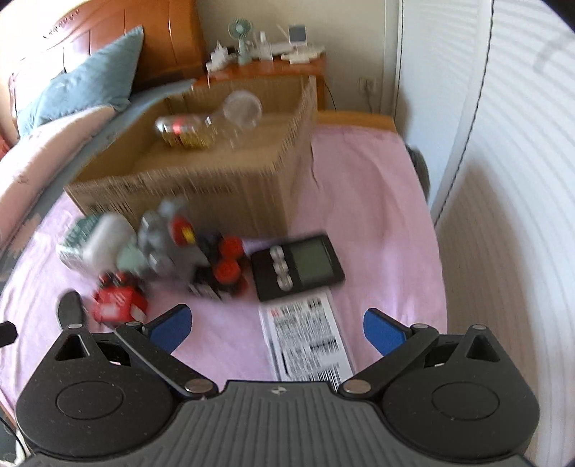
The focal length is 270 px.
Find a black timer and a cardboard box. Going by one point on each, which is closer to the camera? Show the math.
Black timer: pixel (290, 268), depth ≈ 21.2 cm
Cardboard box: pixel (244, 190), depth ≈ 19.1 cm
Depths: 19.1 < 21.2
Closer to the camera: cardboard box
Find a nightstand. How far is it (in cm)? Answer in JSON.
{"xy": [278, 67], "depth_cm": 80.8}
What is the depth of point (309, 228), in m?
0.245
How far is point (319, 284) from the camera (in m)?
0.200
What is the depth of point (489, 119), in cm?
30.9
